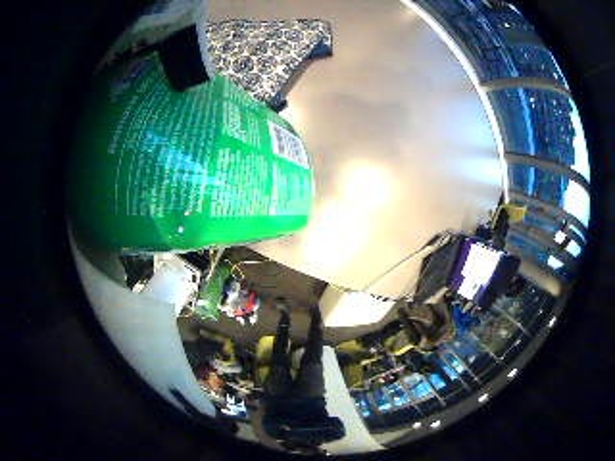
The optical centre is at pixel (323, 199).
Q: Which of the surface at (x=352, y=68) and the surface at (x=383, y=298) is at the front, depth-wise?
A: surface at (x=352, y=68)
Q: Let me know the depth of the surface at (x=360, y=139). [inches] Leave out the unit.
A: 11.5
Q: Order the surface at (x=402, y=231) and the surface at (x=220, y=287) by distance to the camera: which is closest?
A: surface at (x=402, y=231)
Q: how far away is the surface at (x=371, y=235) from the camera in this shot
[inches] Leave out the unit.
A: 13.9
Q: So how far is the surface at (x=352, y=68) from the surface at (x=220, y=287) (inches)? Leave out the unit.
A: 56.6
